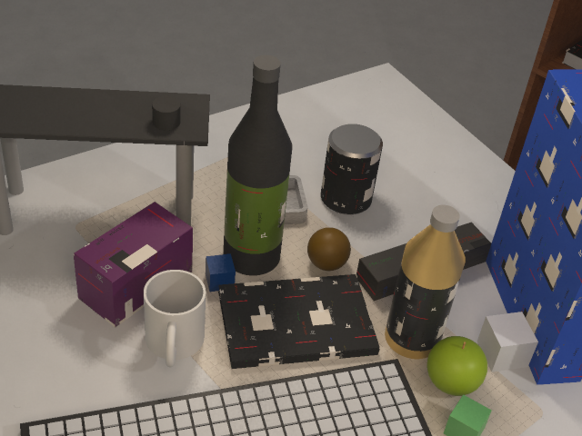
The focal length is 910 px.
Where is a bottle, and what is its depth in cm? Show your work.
Position in the image: (257, 177)
Endpoints: (227, 163), (290, 167)
Span in the image = sqrt((290 - 227)**2 + (167 - 163)**2) = 63 px
True span ~ 7.4 cm
Depth = focal length * true span / span in the image = 910 * 7.4 / 63 = 106.9 cm
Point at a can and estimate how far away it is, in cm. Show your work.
Position in the image: (351, 169)
Endpoints: (343, 214), (358, 124)
Span in the image = sqrt((358 - 343)**2 + (214 - 124)**2) = 91 px
True span ~ 12.6 cm
Depth = focal length * true span / span in the image = 910 * 12.6 / 91 = 126.0 cm
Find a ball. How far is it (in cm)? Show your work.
Position in the image: (328, 249)
Endpoints: (307, 248), (350, 248)
Span in the image = 350 - 307 = 43 px
True span ~ 5.5 cm
Depth = focal length * true span / span in the image = 910 * 5.5 / 43 = 116.4 cm
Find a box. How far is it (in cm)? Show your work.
Position in the image: (131, 261)
Endpoints: (81, 300), (186, 223)
Span in the image = sqrt((186 - 81)**2 + (300 - 223)**2) = 130 px
True span ~ 15.8 cm
Depth = focal length * true span / span in the image = 910 * 15.8 / 130 = 110.6 cm
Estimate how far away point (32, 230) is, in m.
1.204
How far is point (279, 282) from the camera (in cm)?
115.4
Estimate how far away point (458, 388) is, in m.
1.029
